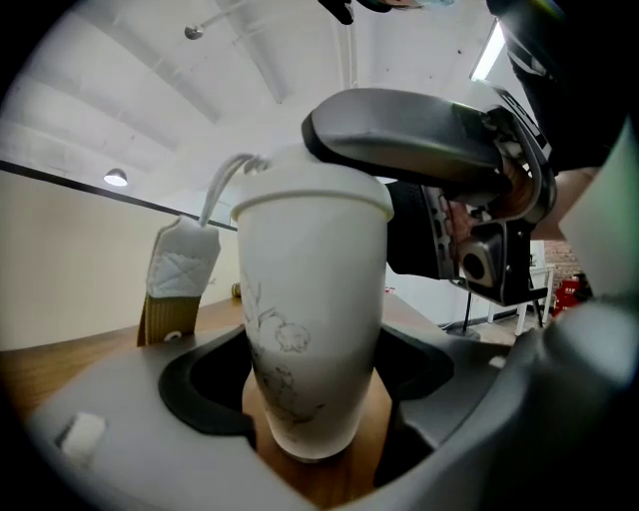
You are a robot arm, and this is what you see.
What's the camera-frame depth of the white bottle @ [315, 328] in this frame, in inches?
The range from the camera to the white bottle @ [315, 328] is 2.3 in.
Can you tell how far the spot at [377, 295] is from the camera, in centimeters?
The z-distance from the camera to the spot at [377, 295] is 7.0 cm.
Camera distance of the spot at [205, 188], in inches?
In this image, the depth of the spot at [205, 188] is roughly 85.6 in.
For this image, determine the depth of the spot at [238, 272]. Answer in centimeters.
The spot at [238, 272] lies at roughly 55.7 cm from the camera.
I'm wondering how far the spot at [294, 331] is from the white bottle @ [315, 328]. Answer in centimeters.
From the white bottle @ [315, 328] to the spot at [294, 331] it is 0.9 cm.
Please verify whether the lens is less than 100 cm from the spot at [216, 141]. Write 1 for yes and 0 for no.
0
